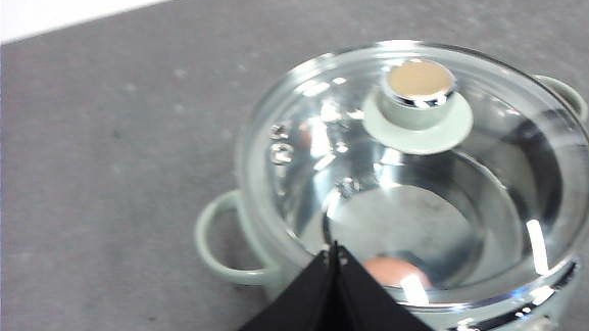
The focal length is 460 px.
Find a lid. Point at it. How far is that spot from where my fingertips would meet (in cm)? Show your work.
Where the fingertips would meet: pixel (333, 261), depth ≈ 13.3 cm
Lid: pixel (488, 219), depth ≈ 39.5 cm
Forward = object depth - fingertip depth = 39.5 - 13.3 = 26.2 cm
Right of the fingertips ≈ 13.1 cm
Down from the fingertips ≈ 1.6 cm
Straight-line distance = √(forward² + right² + down²) = √(26.2² + 13.1² + 1.6²) = 29.3 cm
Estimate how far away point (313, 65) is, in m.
0.39
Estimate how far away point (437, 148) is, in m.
0.28
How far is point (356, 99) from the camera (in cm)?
39.8
